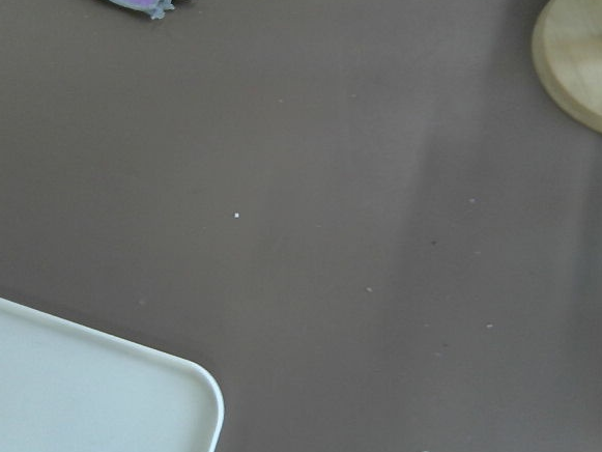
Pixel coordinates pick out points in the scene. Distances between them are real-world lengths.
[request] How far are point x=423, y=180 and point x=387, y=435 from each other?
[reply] 18.3 cm.
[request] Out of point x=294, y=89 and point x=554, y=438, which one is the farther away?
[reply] Point x=294, y=89.
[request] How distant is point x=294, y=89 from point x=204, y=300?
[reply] 18.3 cm.
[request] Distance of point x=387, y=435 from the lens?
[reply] 31.9 cm.
